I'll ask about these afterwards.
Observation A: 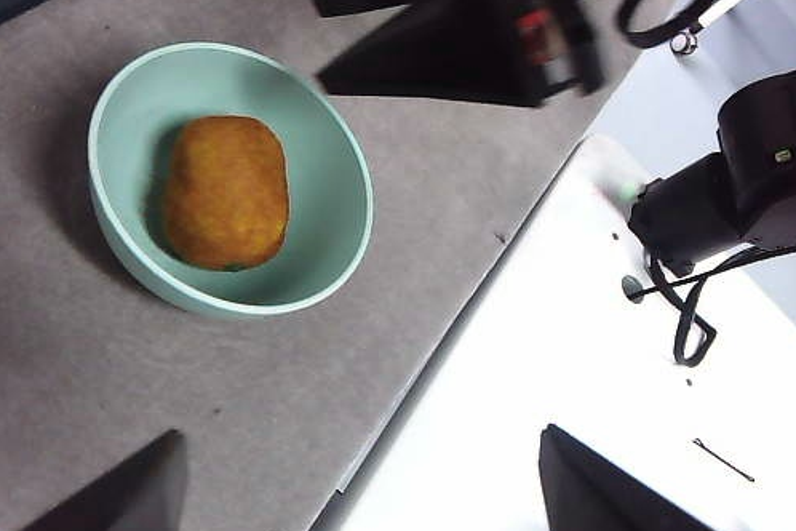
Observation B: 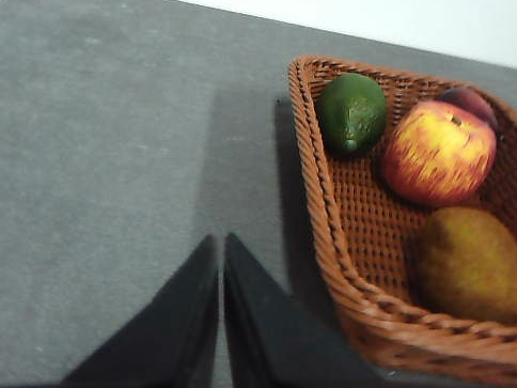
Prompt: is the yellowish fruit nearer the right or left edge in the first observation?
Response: Left.

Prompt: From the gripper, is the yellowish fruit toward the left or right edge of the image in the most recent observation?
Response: Right.

